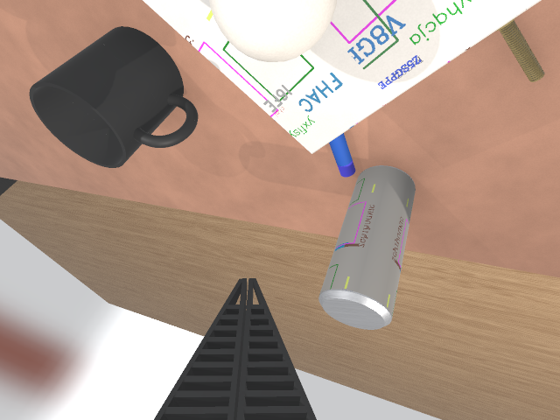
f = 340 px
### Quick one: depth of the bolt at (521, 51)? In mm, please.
It's 191 mm away.

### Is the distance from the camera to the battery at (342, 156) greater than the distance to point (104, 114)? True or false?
True

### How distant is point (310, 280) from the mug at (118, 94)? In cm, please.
It's about 211.2 cm.

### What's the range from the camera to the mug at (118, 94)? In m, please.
About 0.256 m.

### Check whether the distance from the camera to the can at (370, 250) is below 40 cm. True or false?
True

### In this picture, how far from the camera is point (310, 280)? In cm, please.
It's 226.6 cm away.

